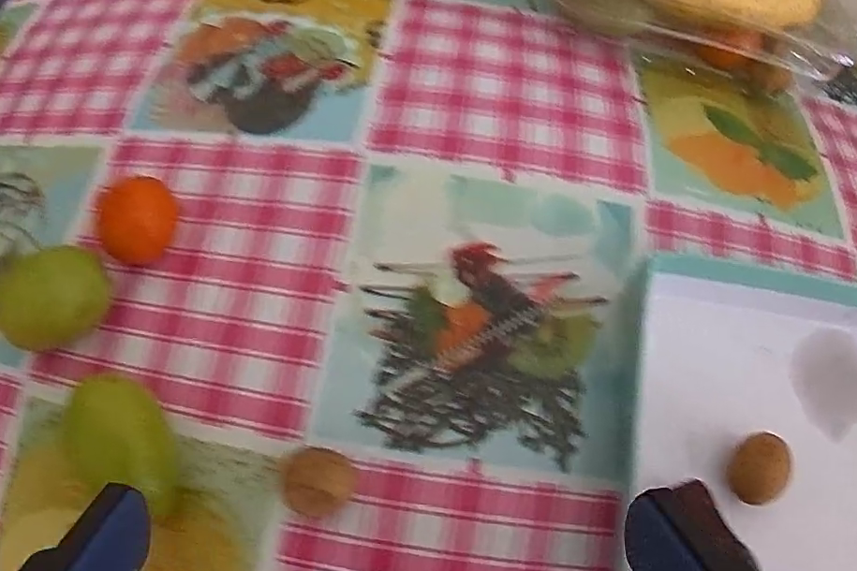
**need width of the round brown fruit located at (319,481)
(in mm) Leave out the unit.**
25

